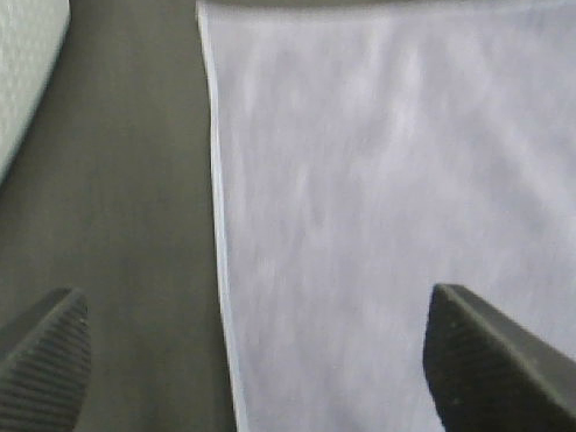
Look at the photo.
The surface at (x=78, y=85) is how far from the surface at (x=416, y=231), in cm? 23.1 centimetres
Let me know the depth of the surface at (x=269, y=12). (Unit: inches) 17.0 inches
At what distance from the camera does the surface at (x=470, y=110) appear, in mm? 405 millimetres
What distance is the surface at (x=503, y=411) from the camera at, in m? 0.094 metres
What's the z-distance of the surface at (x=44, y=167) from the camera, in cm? 32.5 centimetres
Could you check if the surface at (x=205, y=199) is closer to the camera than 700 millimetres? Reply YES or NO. YES
